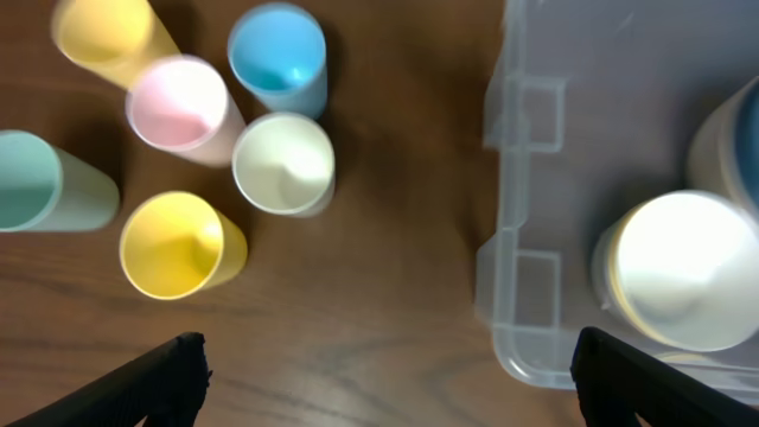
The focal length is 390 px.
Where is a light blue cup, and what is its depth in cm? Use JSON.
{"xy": [59, 196], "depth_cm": 28.9}
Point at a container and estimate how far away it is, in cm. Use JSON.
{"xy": [618, 70], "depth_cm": 39.1}
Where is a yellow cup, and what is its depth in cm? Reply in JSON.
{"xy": [183, 248], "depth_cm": 34.6}
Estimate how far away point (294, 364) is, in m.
0.346
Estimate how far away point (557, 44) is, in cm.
39.9
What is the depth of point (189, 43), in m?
0.399
